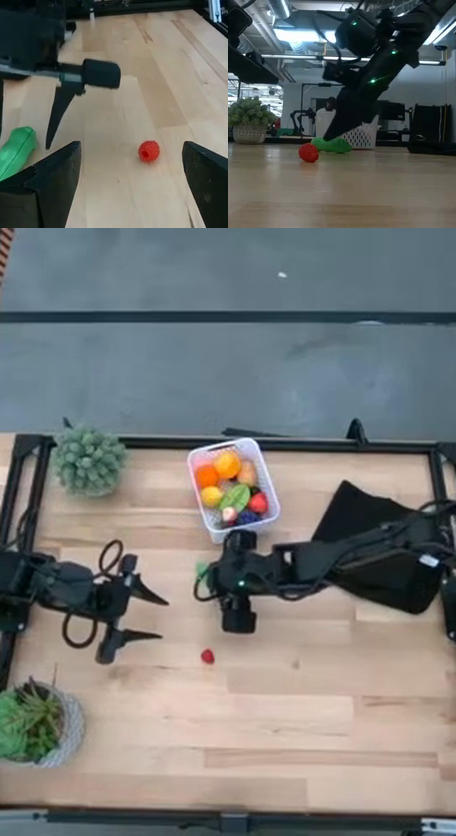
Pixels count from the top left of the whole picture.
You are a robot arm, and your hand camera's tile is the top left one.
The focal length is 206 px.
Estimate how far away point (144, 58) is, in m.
0.41
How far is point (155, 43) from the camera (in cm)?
45.3
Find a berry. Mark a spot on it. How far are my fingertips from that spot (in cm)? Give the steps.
Where the fingertips would meet: pixel (133, 152), depth ≈ 11.0 cm
Berry: pixel (149, 150), depth ≈ 23.0 cm
Ahead = object depth − fingertip depth = 23.0 − 11.0 = 12.0 cm
Right of the fingertips ≈ 2.9 cm
Down from the fingertips ≈ 2.0 cm
Distance = √(ahead² + right² + down²) = √(12.0² + 2.9² + 2.0²) = 12.5 cm
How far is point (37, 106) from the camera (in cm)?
31.5
